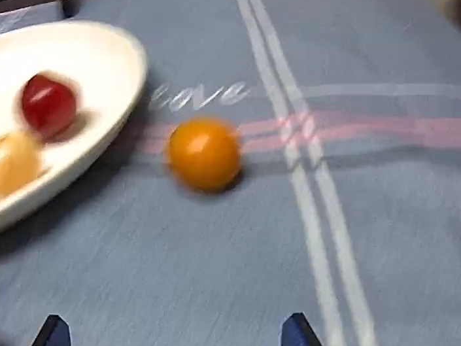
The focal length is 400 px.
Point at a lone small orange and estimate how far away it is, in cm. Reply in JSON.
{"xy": [205, 154], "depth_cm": 19.3}
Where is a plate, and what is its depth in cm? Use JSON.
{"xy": [118, 52], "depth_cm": 27.7}
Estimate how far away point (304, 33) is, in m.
0.305
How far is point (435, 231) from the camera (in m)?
0.169
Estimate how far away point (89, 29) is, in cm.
30.2
